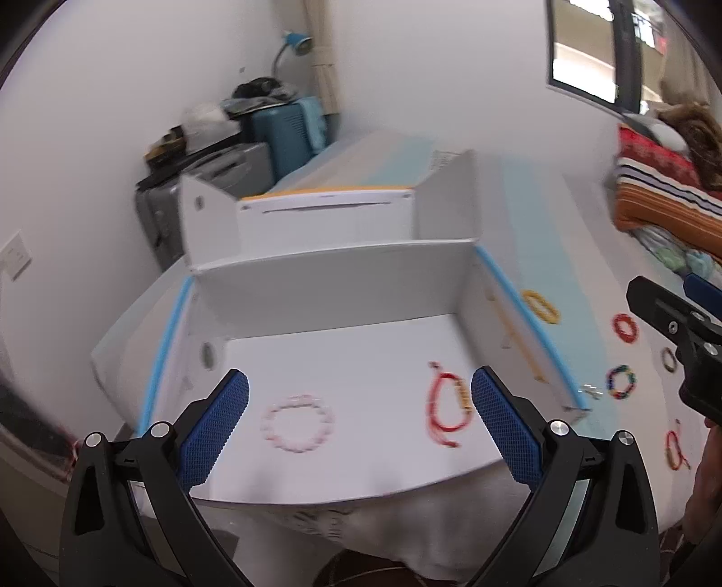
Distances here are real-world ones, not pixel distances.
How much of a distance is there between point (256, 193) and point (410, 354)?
0.79 m

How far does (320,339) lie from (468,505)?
0.26 m

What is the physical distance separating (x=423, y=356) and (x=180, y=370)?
27.1 cm

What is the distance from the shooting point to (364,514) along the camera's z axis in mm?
207

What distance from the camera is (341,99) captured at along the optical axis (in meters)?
1.05

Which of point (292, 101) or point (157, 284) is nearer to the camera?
point (157, 284)

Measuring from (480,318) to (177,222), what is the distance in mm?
727

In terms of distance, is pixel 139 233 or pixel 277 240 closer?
pixel 277 240

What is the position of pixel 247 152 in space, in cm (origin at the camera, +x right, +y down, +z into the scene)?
(-35.8, -46.4, 75.4)

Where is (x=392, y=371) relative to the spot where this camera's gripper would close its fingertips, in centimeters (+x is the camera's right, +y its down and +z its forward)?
(3.9, 5.1, 18.4)

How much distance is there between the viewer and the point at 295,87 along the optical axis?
878 mm

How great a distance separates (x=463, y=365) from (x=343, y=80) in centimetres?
131.5

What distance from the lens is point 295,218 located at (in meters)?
0.49

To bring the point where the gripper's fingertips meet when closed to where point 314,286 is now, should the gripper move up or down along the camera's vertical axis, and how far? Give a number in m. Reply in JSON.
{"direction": "up", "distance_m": 0.047}

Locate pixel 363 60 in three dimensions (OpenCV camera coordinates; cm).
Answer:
(1.7, -107.3, 91.6)

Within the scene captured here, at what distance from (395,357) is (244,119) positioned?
0.95 m

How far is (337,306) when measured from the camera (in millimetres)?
338

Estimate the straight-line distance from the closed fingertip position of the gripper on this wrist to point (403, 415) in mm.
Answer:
175

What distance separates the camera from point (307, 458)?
0.786ft

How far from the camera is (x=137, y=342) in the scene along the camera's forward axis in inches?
14.06

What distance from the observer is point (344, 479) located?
224 mm

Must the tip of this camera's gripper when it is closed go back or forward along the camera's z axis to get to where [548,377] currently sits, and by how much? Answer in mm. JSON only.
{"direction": "forward", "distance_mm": 62}

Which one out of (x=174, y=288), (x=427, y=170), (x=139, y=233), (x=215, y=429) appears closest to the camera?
(x=215, y=429)

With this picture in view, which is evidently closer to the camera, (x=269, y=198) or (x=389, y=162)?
(x=269, y=198)

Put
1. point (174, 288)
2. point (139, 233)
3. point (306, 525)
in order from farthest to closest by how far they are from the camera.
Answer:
point (139, 233)
point (174, 288)
point (306, 525)

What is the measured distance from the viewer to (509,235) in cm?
56.8

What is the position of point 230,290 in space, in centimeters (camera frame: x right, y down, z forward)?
(-14.7, -0.8, 29.5)
